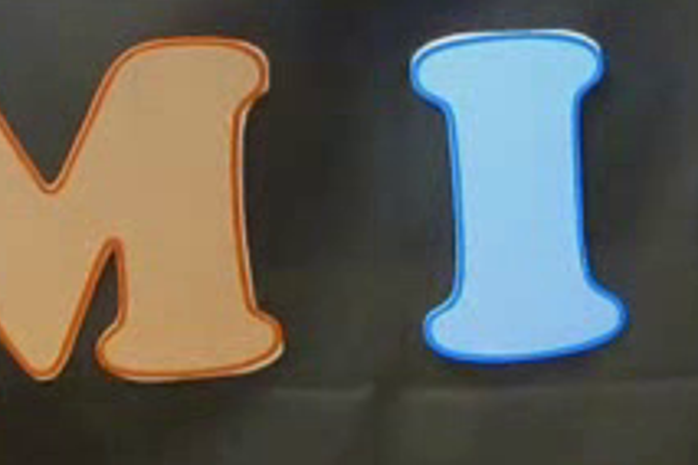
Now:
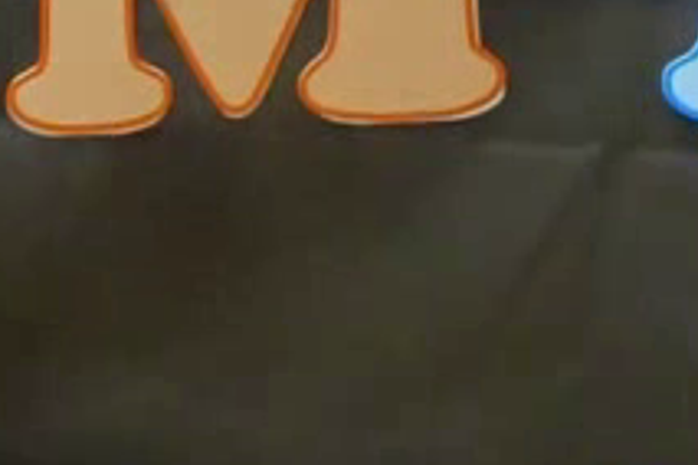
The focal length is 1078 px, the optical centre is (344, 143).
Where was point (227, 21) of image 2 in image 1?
[29, 298]
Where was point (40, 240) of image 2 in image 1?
out of view
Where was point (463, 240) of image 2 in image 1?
out of view
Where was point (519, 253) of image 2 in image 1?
out of view
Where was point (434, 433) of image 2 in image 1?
out of view
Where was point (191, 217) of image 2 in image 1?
out of view
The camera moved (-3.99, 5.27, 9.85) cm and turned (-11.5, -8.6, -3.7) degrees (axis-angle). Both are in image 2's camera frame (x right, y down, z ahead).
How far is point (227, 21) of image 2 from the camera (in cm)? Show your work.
In image 1: (29, 298)
Lens distortion: too large to triangulate
Estimated depth ≈ 70.0 cm
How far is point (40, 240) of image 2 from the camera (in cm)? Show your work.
In image 1: out of view, so can't triangulate
Estimated depth ≈ 73.7 cm
